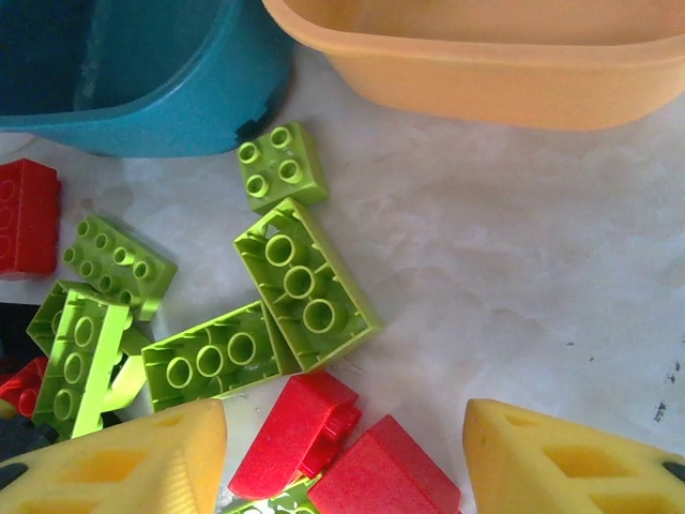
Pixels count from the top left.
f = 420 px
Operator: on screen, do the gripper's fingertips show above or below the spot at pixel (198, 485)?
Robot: The gripper's fingertips appear above the spot at pixel (198, 485) in the image.
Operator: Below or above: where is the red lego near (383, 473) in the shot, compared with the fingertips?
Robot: In the shot, the red lego near (383, 473) is below the fingertips.
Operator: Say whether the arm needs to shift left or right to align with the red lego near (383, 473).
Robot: That's right.
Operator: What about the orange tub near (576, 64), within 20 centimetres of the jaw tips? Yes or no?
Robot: Yes.
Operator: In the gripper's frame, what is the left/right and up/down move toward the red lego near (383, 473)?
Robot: Move the gripper 1.3 centimetres right and 4.7 centimetres down.
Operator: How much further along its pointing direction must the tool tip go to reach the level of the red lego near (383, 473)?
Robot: It's 2.2 centimetres.
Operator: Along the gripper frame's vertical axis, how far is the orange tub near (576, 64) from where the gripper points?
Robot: Shift 7.1 centimetres up.
